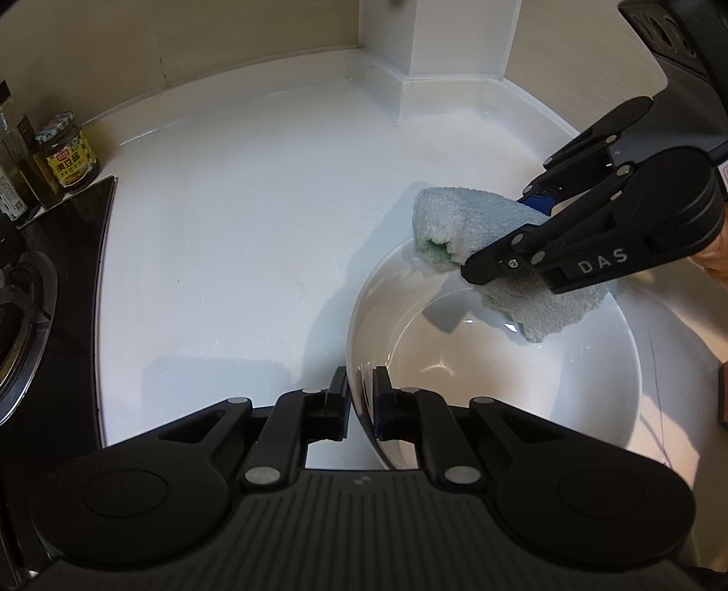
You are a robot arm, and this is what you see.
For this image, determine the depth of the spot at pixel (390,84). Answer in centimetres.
approximately 32.3 cm
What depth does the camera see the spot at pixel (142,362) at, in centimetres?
approximately 16.2 cm
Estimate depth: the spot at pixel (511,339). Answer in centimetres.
approximately 19.0 cm
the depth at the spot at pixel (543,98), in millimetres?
approximately 298 mm
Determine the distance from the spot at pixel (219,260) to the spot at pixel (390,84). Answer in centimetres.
approximately 32.1 cm
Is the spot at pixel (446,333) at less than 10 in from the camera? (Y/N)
Y
